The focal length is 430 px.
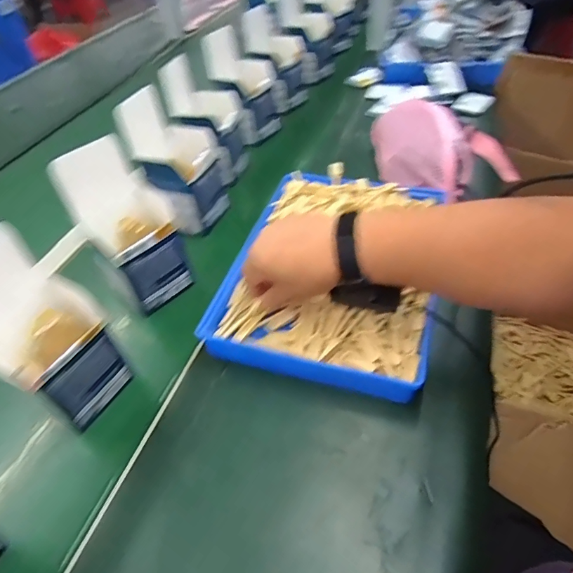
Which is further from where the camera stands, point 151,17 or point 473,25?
point 151,17

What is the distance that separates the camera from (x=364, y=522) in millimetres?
360

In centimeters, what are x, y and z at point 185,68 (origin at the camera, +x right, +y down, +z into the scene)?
(-16.0, -34.5, 68.5)

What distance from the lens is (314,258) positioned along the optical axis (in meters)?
0.384

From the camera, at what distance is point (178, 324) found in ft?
1.813

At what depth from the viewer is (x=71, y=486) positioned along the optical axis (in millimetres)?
405

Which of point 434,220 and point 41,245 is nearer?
point 434,220

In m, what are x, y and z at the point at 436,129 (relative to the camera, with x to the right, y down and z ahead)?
(0.225, -0.236, 0.651)

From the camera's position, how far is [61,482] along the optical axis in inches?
15.86

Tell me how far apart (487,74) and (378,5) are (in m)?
0.343

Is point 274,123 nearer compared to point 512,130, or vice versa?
point 274,123

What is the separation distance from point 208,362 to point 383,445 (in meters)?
0.207

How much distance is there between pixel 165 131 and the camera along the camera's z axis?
616mm

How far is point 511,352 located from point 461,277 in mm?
658

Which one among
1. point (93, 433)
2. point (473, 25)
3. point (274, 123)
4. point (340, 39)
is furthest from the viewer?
point (340, 39)

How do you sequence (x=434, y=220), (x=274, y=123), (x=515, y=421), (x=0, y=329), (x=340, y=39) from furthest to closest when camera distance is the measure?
(x=340, y=39) > (x=274, y=123) > (x=515, y=421) > (x=0, y=329) > (x=434, y=220)

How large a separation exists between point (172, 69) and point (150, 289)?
380 millimetres

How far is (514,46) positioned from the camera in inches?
35.53

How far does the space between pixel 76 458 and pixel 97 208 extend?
26.5 centimetres

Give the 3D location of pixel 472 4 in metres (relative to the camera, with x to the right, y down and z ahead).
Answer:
(0.441, -0.667, 1.026)

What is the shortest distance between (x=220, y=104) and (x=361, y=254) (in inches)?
18.33

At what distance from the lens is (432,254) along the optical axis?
36.9 centimetres

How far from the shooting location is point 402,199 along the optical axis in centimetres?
59.9
